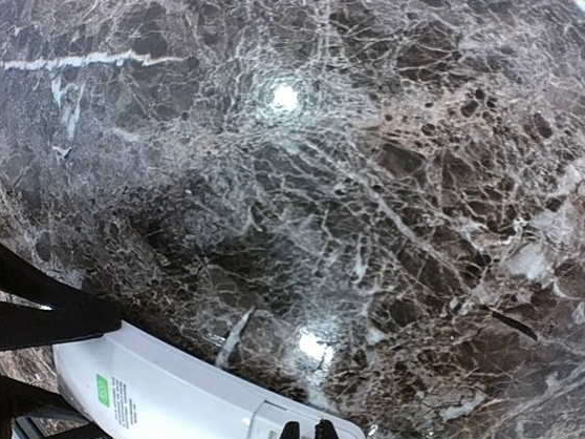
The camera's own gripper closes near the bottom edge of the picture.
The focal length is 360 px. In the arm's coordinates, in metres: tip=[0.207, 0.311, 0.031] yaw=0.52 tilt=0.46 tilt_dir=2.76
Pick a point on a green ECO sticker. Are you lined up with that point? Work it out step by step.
Green ECO sticker: at (103, 388)
Spot straight below the gripper: (326, 402)
Error right in the image ≈ -0.086 m
Error up in the image ≈ -0.004 m
Image right, in the arm's axes = (cos(yaw), sin(yaw)) = (cos(0.52), sin(0.52)) = (0.868, 0.497)
Image up, in the arm's axes = (-sin(yaw), cos(yaw)) = (-0.497, 0.868)
Move = error right · image right + error up · image up = -0.086 · (0.868, 0.497) + (-0.004) · (-0.497, 0.868) = (-0.073, -0.046) m
Target = tip + move = (0.207, 0.311) + (-0.073, -0.046) = (0.134, 0.265) m
Length of the move = √((-0.073)² + (-0.046)²) = 0.086 m
Lined up (within 0.02 m)? 0.086 ≥ 0.02, so no
